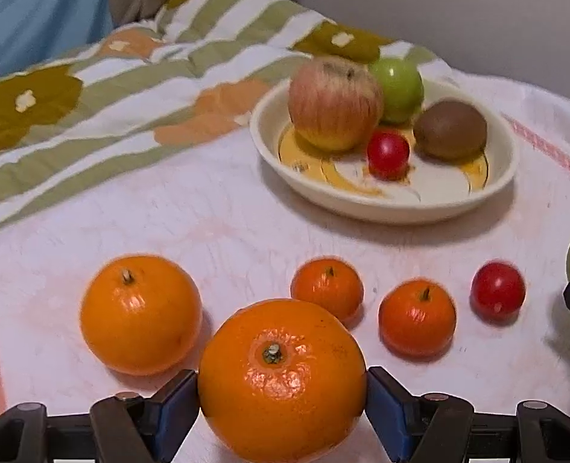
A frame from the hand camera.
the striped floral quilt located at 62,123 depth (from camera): 747 mm
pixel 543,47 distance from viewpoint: 824 mm
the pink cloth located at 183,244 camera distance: 280 mm
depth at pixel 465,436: 80 mm
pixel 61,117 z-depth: 753 mm
